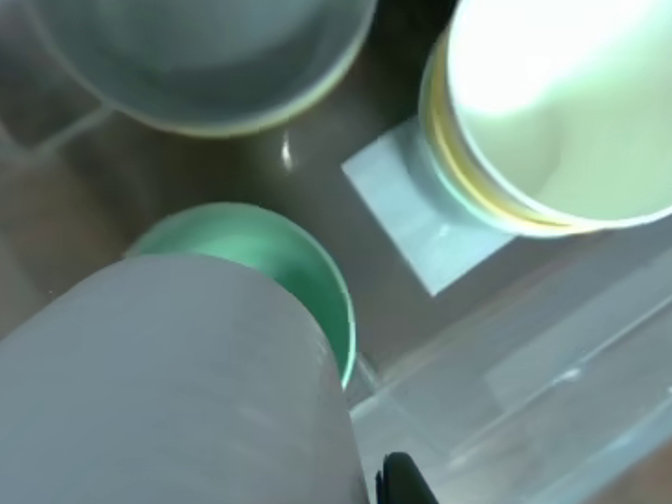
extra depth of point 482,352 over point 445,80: 0.119 metres
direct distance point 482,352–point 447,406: 0.029 metres
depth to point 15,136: 0.266 metres
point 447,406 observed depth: 0.270 metres
